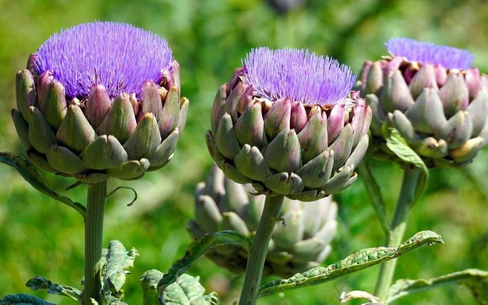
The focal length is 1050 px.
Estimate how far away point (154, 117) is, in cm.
63.5
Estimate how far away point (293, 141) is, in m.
0.63
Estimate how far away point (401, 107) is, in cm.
77.8
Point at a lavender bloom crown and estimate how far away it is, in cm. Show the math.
Pixel: (104, 58)
Opposite edges: (35, 61), (171, 57)
Span in the image = √((171 - 35)² + (61 - 57)²) = 136 px
Physical span ≈ 8.3 cm
Distance = focal length · physical span / span in the image = 1050 · 8.3 / 136 = 64.1 cm
